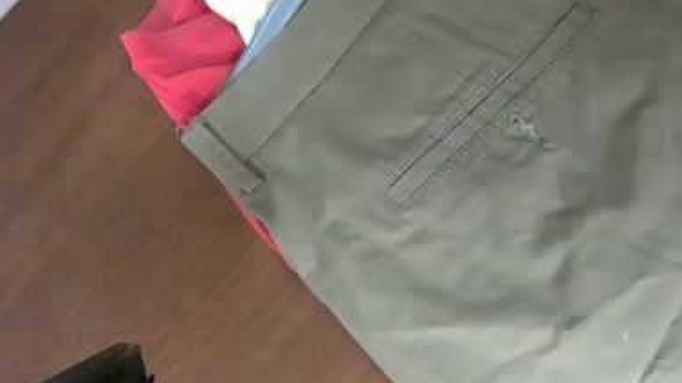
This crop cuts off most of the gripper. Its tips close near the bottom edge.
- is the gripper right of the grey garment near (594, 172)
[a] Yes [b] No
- b
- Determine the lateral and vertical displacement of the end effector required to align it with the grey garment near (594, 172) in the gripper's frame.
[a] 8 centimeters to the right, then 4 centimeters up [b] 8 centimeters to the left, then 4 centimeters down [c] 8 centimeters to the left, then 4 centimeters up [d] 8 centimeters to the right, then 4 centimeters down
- d
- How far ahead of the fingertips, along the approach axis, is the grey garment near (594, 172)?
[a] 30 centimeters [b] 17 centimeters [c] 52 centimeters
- b
